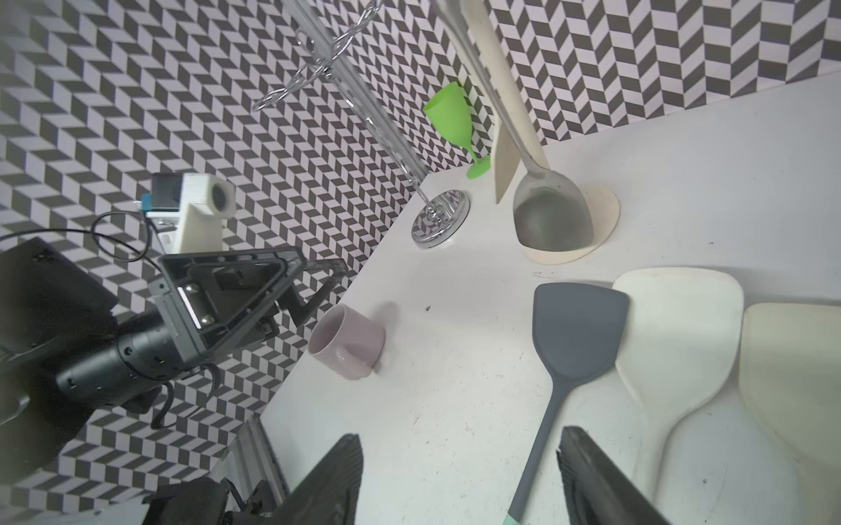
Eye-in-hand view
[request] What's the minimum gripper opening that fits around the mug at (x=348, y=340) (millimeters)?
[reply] 126
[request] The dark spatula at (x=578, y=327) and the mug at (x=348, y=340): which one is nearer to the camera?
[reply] dark spatula
